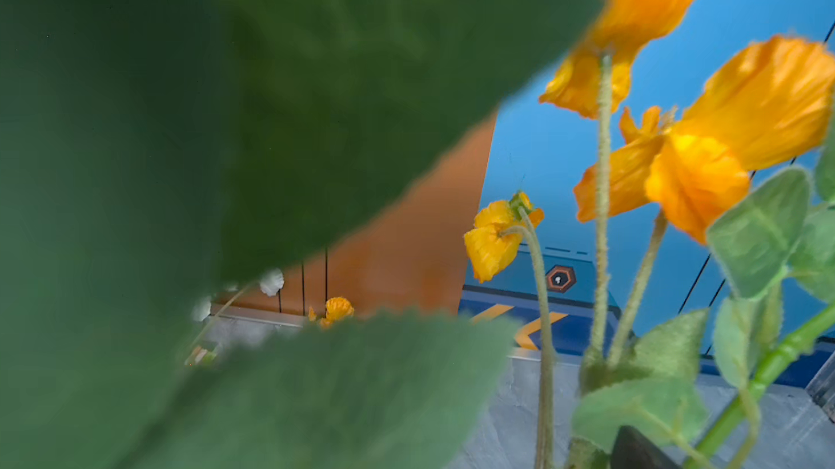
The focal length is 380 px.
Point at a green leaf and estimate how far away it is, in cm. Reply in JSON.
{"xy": [754, 233], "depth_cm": 10.1}
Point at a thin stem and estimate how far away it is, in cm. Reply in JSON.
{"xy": [605, 181], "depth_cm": 12.6}
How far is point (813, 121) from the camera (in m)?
0.103
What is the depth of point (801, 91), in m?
0.100
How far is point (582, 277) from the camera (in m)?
0.549
